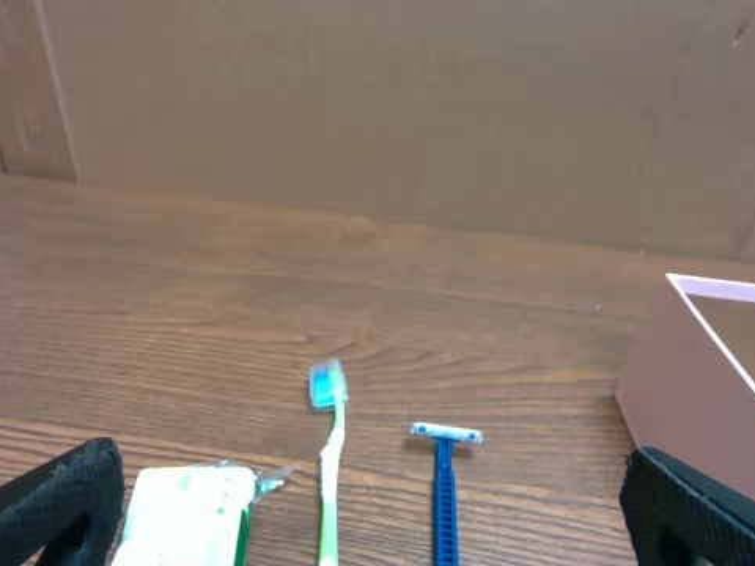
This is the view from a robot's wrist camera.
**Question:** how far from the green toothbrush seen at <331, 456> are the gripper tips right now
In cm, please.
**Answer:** 21.8 cm

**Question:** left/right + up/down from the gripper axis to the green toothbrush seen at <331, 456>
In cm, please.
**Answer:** 2.7 cm to the left and 15.1 cm down

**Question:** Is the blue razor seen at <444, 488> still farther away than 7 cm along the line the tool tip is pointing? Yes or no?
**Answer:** yes

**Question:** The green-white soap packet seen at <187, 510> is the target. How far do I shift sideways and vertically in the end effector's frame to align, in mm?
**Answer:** 87 mm to the left and 125 mm down

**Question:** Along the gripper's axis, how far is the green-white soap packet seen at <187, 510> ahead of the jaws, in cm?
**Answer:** 9.5 cm

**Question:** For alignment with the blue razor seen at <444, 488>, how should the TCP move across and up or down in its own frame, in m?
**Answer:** 0.038 m to the right and 0.155 m down

